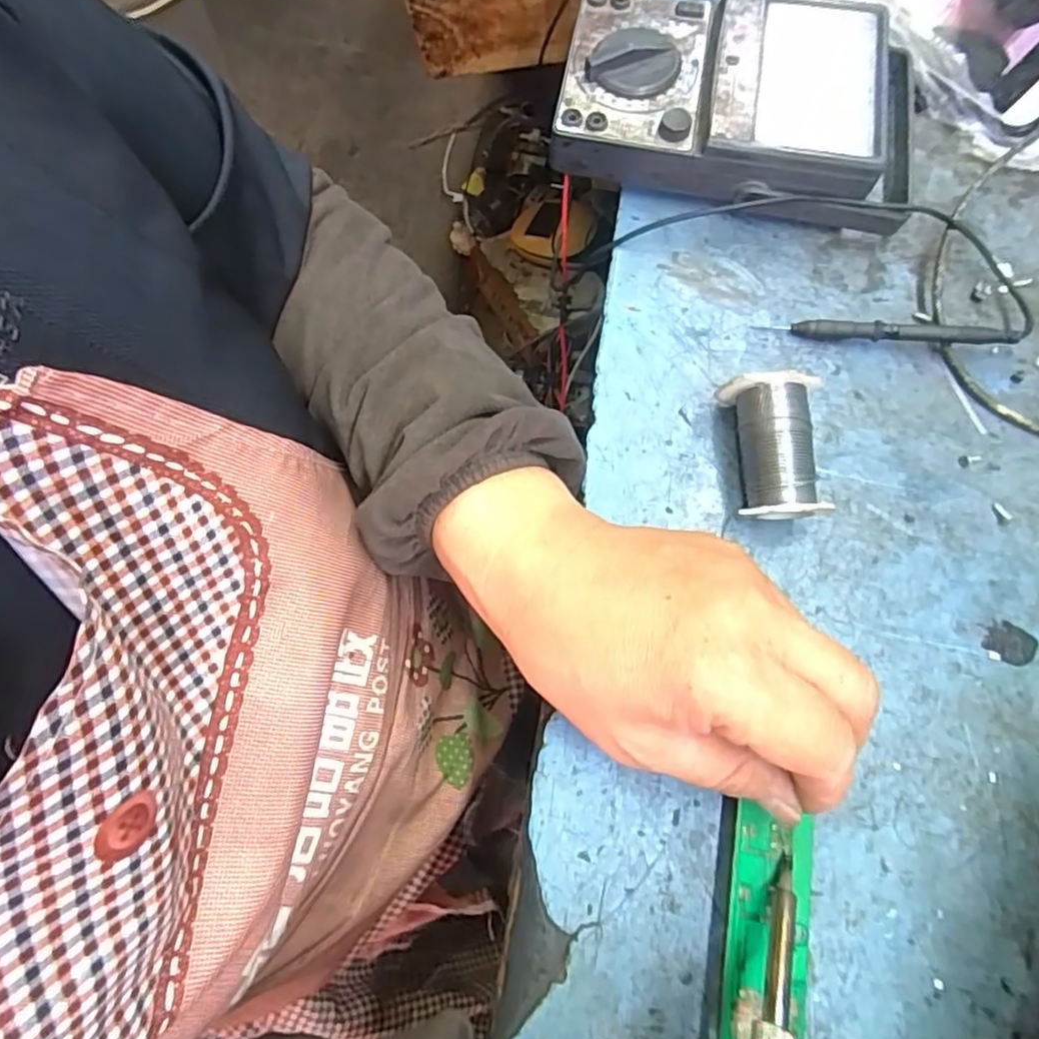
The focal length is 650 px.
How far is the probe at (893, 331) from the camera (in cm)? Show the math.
Opposite edges: (787, 329), (1024, 336)
Physical size: about 11.8 cm
Size in pixels = sqrt((1024 - 787)^2 + (336 - 329)^2) = 237 px
Distance = focal length * physical size / size in pixels = 650 * 11.8 / 237 = 32.4 cm
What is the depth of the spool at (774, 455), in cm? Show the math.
Opposite edges: (762, 373), (787, 519)
Physical size: about 6.7 cm
Size in pixels = sqrt((787 - 762)^2 + (519 - 373)^2) = 148 px
Distance = focal length * physical size / size in pixels = 650 * 6.7 / 148 = 29.4 cm
